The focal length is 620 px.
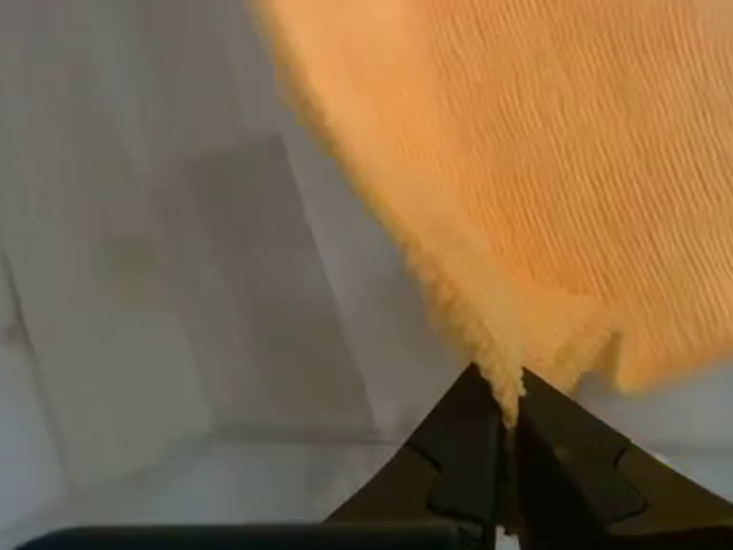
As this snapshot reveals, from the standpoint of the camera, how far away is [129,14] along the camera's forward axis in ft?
0.608

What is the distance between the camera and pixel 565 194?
0.159 m

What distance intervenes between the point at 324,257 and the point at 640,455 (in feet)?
0.398

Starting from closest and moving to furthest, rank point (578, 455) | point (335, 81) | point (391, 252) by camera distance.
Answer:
point (578, 455) < point (335, 81) < point (391, 252)

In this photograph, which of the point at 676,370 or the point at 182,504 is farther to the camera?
the point at 182,504

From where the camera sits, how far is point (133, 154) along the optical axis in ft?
0.610

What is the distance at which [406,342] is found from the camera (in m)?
0.175

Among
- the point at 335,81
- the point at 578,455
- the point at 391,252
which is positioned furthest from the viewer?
the point at 391,252

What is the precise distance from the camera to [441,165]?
0.158m

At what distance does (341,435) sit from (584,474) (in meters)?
0.120

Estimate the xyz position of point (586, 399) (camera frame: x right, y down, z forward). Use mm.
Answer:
(60, 34, 164)

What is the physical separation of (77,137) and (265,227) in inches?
2.32

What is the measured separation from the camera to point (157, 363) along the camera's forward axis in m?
0.186

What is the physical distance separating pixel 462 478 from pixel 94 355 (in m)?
0.150

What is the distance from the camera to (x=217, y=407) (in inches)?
7.22

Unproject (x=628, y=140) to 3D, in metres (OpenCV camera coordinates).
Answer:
(0.069, -0.035, 0.157)

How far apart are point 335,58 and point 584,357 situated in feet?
0.322

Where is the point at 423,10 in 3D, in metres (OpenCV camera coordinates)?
(0.015, -0.068, 0.162)

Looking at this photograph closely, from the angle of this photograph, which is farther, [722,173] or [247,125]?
[247,125]

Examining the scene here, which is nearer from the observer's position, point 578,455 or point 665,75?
point 578,455

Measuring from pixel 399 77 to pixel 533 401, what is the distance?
0.101 metres

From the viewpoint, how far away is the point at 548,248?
0.159 meters

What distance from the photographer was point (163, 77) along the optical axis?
0.604ft
